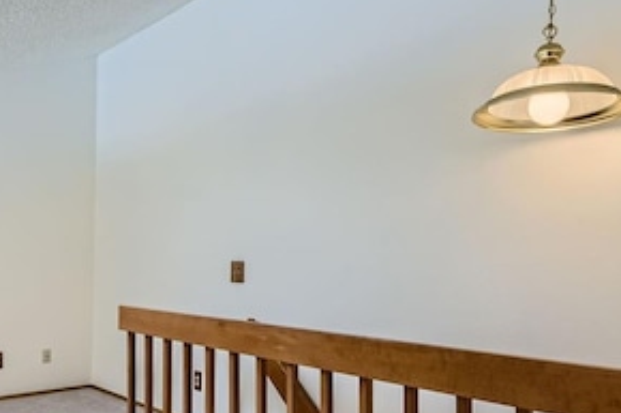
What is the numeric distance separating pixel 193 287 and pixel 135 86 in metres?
1.59

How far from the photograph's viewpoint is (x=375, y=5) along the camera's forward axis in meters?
2.88

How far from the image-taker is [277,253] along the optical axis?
3.23 m

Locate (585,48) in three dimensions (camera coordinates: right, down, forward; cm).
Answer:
(89, -51, 220)

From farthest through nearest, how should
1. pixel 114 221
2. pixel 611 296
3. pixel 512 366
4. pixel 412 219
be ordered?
1. pixel 114 221
2. pixel 412 219
3. pixel 611 296
4. pixel 512 366

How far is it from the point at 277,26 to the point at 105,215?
81.8 inches

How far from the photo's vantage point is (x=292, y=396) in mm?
2053

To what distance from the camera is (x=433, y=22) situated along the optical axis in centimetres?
263

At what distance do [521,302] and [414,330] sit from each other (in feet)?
1.58

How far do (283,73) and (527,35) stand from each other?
4.34ft

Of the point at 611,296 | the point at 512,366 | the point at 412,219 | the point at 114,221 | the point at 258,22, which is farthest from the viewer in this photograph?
the point at 114,221

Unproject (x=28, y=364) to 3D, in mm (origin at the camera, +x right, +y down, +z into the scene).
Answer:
(-2063, 1160, 4275)

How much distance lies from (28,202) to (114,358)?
130 cm

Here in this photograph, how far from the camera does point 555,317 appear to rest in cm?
218

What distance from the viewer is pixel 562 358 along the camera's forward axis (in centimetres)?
215

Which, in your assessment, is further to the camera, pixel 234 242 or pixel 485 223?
pixel 234 242

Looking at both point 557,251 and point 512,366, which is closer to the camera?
point 512,366

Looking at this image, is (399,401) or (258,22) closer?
(399,401)

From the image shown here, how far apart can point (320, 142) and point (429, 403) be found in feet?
4.31

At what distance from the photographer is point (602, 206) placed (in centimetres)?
210

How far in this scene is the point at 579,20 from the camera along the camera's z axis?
2224 mm

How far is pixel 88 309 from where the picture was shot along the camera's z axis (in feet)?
15.1

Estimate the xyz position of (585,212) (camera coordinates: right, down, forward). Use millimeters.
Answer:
(890, 32, 2137)
